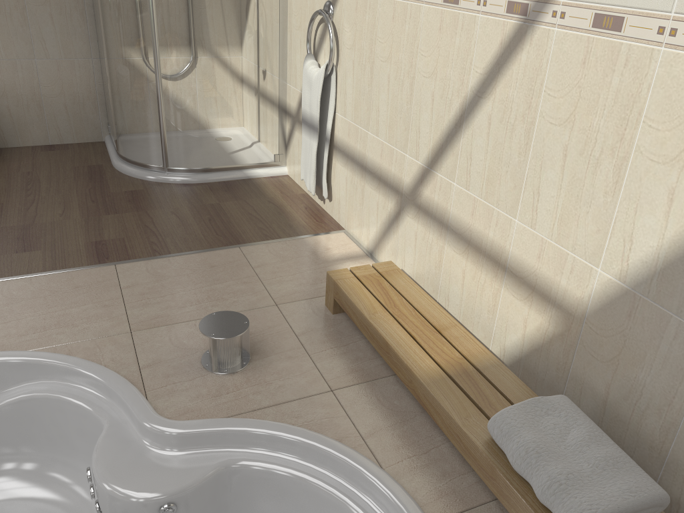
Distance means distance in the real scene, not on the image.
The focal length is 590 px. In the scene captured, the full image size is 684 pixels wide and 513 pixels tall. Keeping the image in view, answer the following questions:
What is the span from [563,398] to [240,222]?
174 cm

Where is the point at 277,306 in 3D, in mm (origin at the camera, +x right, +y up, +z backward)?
(-232, -181, -2130)

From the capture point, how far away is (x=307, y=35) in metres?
2.69

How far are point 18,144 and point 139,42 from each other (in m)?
1.21

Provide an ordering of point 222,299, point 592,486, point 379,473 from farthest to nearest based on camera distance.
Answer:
point 222,299 → point 379,473 → point 592,486

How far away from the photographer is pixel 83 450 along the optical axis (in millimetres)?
1798

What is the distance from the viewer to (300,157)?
314 cm

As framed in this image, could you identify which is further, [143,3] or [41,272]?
[143,3]

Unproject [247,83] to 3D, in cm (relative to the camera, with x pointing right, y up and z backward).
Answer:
(-49, 90, -307)

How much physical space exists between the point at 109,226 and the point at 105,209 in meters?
0.20

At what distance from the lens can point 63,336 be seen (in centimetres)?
189

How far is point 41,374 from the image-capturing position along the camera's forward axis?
1.78m

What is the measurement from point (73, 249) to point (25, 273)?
235 millimetres

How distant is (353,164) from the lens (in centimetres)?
256

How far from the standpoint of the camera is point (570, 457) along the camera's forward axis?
126 cm

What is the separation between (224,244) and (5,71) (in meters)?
1.90

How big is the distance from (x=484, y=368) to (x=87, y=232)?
1811mm

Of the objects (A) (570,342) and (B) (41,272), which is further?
(B) (41,272)

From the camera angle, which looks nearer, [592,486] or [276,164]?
[592,486]

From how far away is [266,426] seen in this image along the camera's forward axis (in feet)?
5.12

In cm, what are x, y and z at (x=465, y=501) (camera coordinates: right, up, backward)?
(29, -58, -140)

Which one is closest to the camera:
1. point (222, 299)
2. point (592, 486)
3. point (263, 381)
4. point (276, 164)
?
point (592, 486)

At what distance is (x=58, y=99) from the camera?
3526mm
